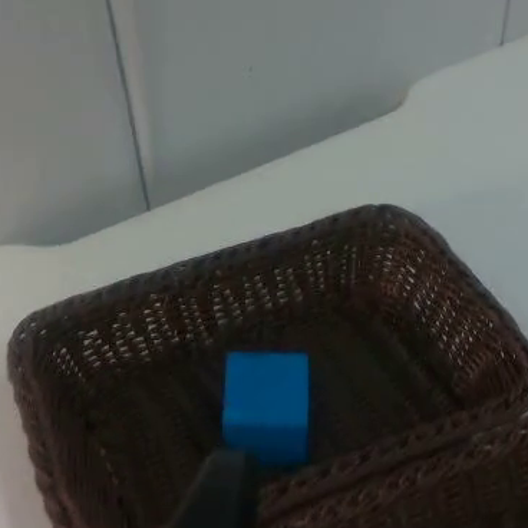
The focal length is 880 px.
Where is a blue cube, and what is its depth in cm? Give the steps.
Location: (267, 405)
Endpoints: (266, 352), (266, 465)
Size in the image = 465 - 352 = 113 px
Real size ≈ 6.7 cm
Distance from the camera = focal length * real size / size in the image = 880 * 6.7 / 113 = 52.2 cm
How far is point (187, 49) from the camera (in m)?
0.693
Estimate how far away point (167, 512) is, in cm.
51.5
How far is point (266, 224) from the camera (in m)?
0.717
